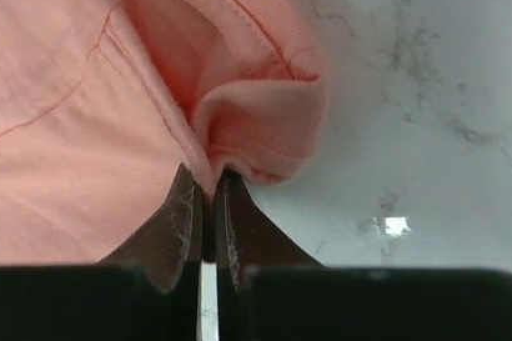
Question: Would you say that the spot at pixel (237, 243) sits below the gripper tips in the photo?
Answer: Yes.

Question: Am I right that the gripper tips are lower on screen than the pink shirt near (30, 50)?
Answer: Yes.

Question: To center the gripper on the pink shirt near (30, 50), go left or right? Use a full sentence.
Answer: To bring the tool in line with the pink shirt near (30, 50), nudge it left.

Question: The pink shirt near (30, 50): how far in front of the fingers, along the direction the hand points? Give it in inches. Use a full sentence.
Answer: Looking down the gripper's axis, the fingertips are behind the pink shirt near (30, 50) by 1.8 inches.

